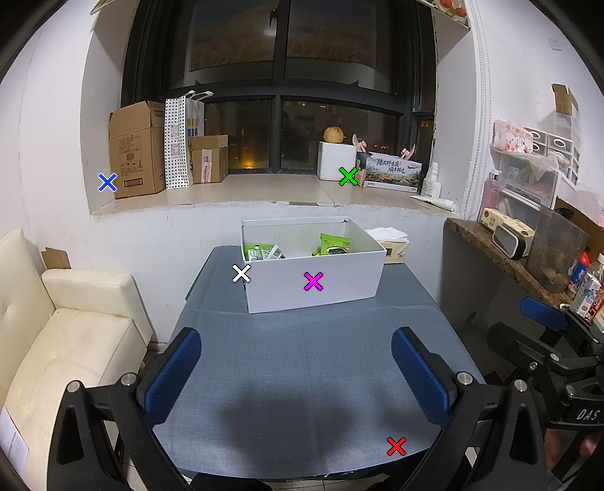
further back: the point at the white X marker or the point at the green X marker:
the point at the green X marker
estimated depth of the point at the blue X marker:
67.6 cm
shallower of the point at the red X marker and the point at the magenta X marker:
the point at the red X marker
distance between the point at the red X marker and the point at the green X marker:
103.0 cm
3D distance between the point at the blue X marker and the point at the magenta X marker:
92.6 cm
